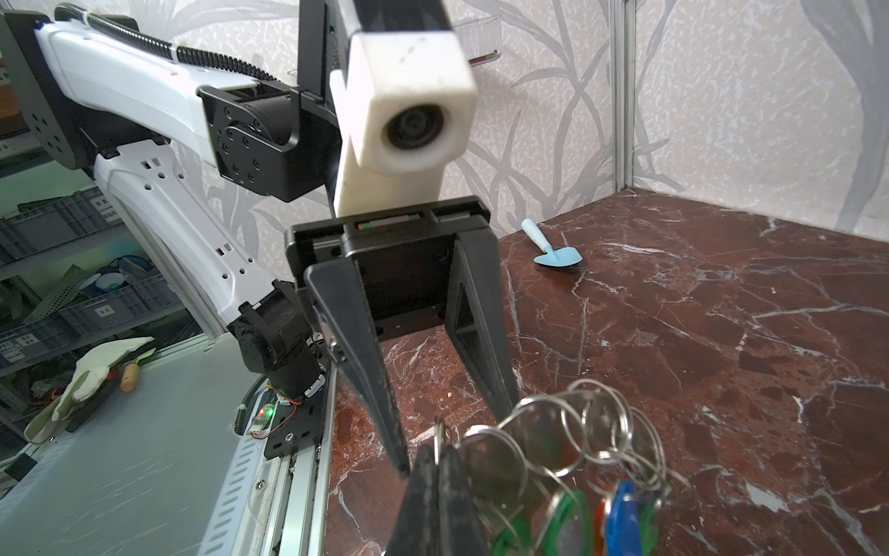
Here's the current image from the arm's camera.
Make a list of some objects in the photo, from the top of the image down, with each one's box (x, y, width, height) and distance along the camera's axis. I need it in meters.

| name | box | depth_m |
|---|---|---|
| light blue scoop | [521, 218, 61, 49] | 0.543 |
| gray plastic bin | [59, 274, 119, 62] | 1.694 |

